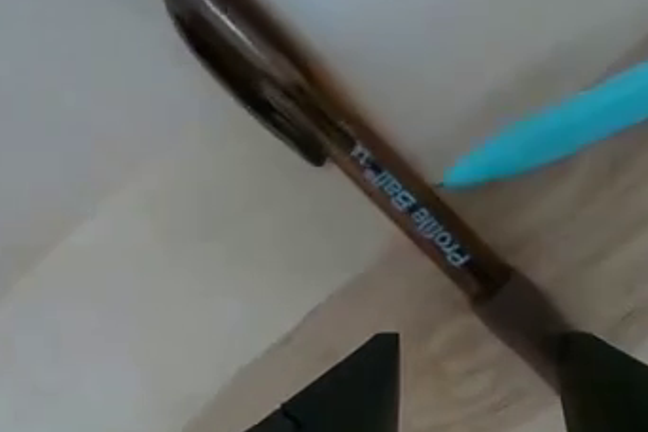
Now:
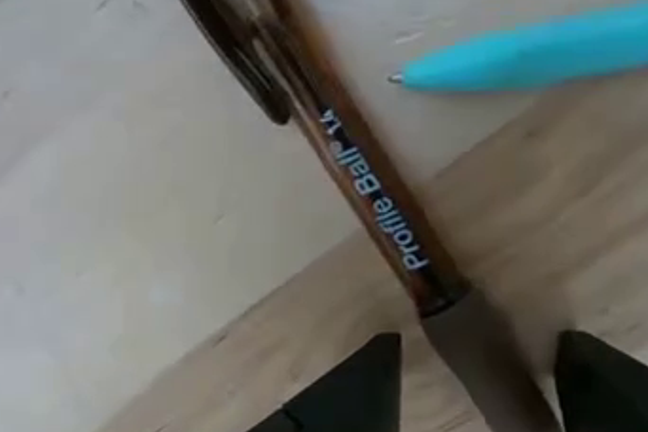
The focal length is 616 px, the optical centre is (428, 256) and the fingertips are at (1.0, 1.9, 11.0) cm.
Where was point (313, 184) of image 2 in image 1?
[353, 206]
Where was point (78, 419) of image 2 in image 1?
[169, 420]
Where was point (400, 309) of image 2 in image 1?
[450, 299]
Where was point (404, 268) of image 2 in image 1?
[449, 264]
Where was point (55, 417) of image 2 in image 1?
[149, 421]
